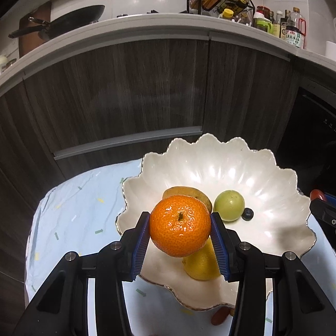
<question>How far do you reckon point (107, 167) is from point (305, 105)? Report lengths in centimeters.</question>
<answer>Best guess: 70.4 centimeters.</answer>
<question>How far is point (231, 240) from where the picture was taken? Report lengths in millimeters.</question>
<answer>It's about 78 millimeters away.</answer>
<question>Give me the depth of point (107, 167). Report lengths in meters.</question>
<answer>Somewhere near 0.340 meters.</answer>
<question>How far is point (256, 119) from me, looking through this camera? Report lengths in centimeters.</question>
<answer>The camera is 55.6 centimeters from point (256, 119).</answer>
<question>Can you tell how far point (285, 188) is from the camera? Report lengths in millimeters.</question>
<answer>That's 213 millimeters.</answer>
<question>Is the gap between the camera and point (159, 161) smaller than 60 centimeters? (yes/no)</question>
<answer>Yes</answer>
